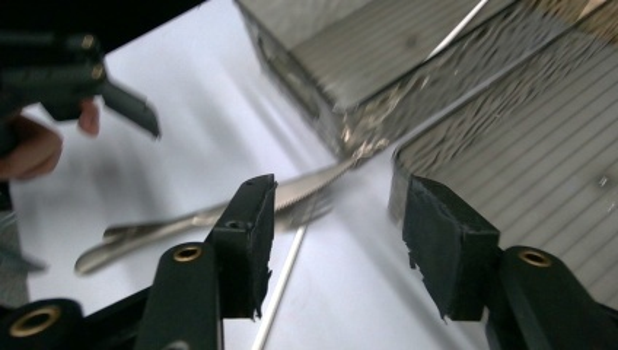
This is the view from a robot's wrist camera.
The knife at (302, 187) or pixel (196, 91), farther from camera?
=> Pixel (196, 91) is the farther one.
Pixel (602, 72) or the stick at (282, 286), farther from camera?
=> Pixel (602, 72) is the farther one.
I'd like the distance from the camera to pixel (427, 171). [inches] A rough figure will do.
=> 9 inches from the camera.
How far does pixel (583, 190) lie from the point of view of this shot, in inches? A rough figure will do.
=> About 8 inches.
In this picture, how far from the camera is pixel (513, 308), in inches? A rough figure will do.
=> Its depth is about 2 inches.
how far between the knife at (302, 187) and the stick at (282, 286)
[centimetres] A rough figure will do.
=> I get 7 centimetres.
